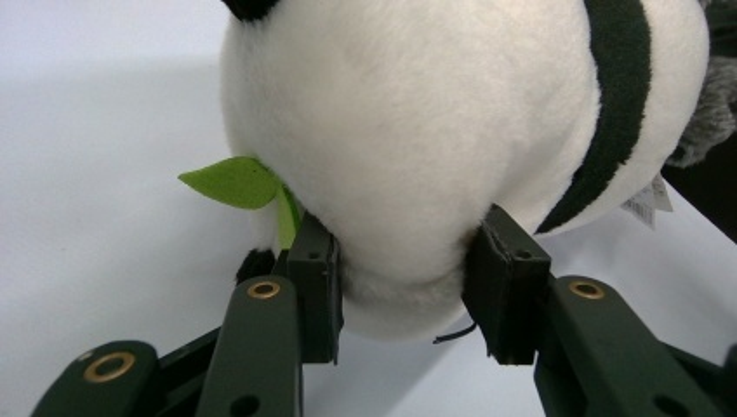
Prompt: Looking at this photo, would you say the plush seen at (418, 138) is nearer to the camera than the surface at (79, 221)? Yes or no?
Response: Yes

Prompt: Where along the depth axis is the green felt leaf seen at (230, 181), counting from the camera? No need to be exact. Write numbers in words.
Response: Four inches

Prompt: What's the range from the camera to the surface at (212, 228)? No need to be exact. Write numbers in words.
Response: Six inches

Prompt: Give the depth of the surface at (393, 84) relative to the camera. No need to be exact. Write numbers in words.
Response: Three inches

